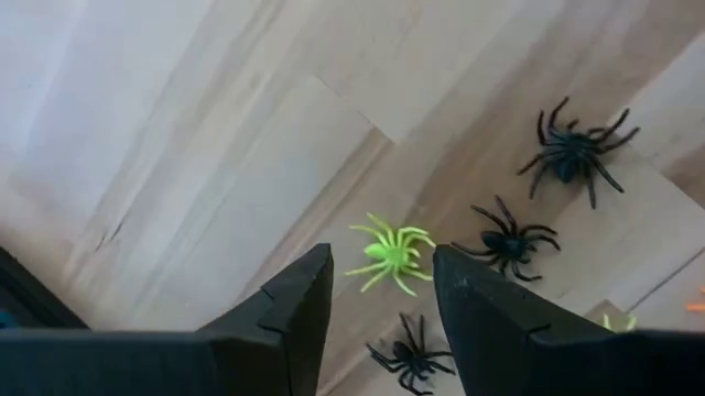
<question>Determine the distance from the green spider near column 388, row 252 to the surface at column 510, row 90.</question>
<answer>2.7 in.</answer>
<question>How far from the camera would you say the surface at column 356, row 371 is?</question>
<answer>5.9 in.</answer>
<question>Along the viewing direction, how far away is the surface at column 88, row 103?</question>
<answer>6.0 in.</answer>
<question>Range to the surface at column 54, row 76?</question>
<answer>6.0 in.</answer>
<question>Q: distance between the surface at column 54, row 76 and the surface at column 356, row 371?</question>
<answer>7.2 in.</answer>
<question>what is distance between the surface at column 154, row 237 and the surface at column 171, row 288</question>
<answer>1.0 in.</answer>
<question>How far away from the viewer does the green spider near column 388, row 252 sit?</question>
<answer>5.3 in.</answer>
